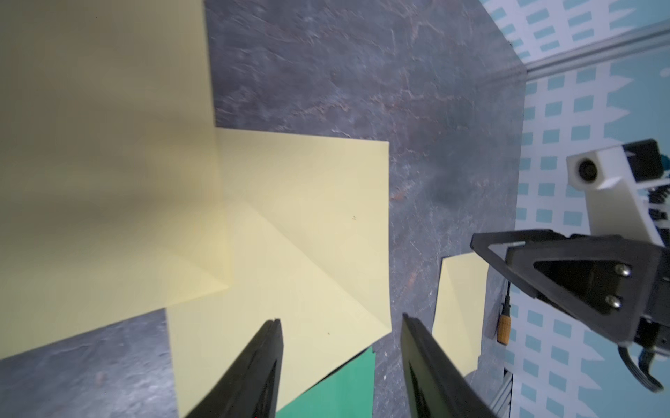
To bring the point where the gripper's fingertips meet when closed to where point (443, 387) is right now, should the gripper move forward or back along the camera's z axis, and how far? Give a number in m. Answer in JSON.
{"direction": "back", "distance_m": 0.034}

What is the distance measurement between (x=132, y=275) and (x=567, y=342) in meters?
0.81

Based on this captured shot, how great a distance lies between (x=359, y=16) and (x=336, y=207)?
15.6cm

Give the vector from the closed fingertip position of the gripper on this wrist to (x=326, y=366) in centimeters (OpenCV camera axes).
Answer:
(-1.0, 8.2, 10.6)

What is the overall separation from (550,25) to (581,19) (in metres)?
0.04

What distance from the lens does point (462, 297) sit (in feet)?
1.25

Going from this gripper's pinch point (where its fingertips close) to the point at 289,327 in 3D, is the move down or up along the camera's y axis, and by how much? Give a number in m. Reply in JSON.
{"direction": "down", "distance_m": 0.037}

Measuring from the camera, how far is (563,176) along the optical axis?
0.54 meters

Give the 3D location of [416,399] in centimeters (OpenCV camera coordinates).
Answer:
(2.7, 6.3, 8.0)

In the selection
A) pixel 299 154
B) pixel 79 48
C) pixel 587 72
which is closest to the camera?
pixel 79 48

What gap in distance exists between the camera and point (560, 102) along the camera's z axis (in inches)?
21.65

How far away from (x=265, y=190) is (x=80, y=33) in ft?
0.34

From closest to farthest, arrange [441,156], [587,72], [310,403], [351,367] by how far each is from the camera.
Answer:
[310,403], [351,367], [441,156], [587,72]

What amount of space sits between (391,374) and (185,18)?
13.33 inches

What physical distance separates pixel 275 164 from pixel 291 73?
0.200ft

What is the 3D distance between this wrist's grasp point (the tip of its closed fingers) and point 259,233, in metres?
0.09

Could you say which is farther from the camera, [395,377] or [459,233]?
[459,233]

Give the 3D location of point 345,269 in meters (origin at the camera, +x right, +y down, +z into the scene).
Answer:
(0.007, 0.056, 0.208)

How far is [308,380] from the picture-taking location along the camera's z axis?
190 millimetres

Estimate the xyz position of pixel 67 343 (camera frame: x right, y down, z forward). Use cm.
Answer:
(-12.0, 5.9, 10.4)

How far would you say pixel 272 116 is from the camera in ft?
0.52

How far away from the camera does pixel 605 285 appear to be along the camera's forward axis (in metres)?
0.17

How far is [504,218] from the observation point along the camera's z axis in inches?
19.58

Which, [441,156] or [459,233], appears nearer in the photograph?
[441,156]

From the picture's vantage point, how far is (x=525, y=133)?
0.60m

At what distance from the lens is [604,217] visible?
0.20 metres
